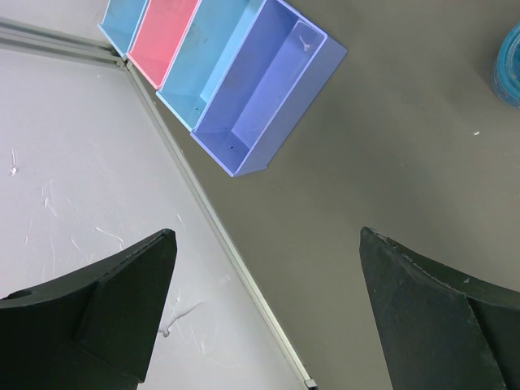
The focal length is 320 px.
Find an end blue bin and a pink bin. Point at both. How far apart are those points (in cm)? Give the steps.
End blue bin: pixel (286, 60), depth ≈ 36.5 cm
Pink bin: pixel (166, 19), depth ≈ 40.9 cm
Difference in the image plane ≈ 16.8 cm
Depth difference = 40.9 − 36.5 = 4.4 cm
Straight-line distance = √(difference in the image plane² + depth difference²) = √(16.8² + 4.4²) = 17.4 cm
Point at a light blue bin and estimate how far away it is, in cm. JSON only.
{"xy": [119, 24], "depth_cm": 44.2}
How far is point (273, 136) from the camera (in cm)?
35.2
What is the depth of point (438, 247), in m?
0.315
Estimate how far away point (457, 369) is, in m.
0.072
